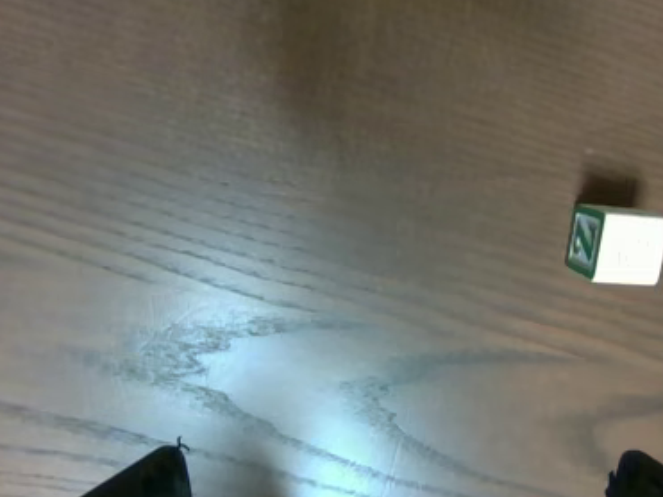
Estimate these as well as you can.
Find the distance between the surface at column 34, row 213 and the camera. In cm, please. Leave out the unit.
24.9
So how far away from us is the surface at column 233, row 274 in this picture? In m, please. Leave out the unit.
0.256
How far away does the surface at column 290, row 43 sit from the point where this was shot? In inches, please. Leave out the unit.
9.4
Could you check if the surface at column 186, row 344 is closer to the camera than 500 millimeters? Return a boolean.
True
